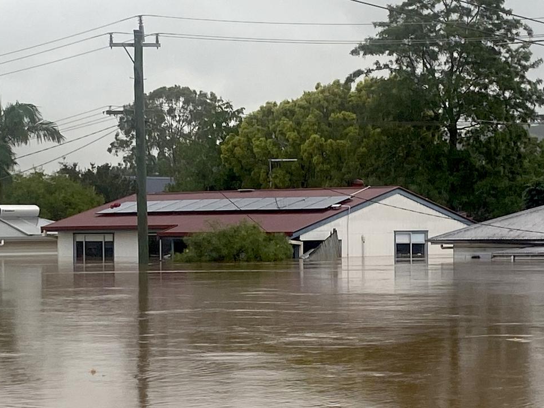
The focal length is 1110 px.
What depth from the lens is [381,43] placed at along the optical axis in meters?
70.1

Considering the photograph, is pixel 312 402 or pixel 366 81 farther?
pixel 366 81

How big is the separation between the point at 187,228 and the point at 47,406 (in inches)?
1861

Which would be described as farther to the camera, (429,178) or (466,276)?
(429,178)

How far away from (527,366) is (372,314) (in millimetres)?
6906

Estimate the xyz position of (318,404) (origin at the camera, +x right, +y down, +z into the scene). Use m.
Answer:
(0.39, 1.70, 9.39)

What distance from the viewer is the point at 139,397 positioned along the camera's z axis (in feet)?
32.6

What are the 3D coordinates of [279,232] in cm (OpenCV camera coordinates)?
(33, 132, 5232)

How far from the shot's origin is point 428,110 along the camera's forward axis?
70.3 metres

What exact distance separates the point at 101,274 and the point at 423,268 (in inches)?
462

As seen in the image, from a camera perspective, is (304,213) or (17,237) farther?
(17,237)

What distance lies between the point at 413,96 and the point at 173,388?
197 ft

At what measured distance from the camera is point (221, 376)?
11144 mm

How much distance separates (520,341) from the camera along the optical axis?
1381 cm

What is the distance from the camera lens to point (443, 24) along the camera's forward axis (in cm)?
6806

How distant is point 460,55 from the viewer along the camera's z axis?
227 feet

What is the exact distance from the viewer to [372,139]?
7214cm

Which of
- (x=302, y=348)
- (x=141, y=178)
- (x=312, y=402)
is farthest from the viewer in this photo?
(x=141, y=178)

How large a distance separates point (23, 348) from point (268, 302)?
8.49 metres

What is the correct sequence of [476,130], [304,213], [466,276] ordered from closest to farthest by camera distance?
1. [466,276]
2. [304,213]
3. [476,130]

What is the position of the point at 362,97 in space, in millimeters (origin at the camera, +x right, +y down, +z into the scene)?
(6322, -7386, 77207)

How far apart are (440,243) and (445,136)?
17.5 meters

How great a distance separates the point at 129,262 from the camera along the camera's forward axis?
188 feet
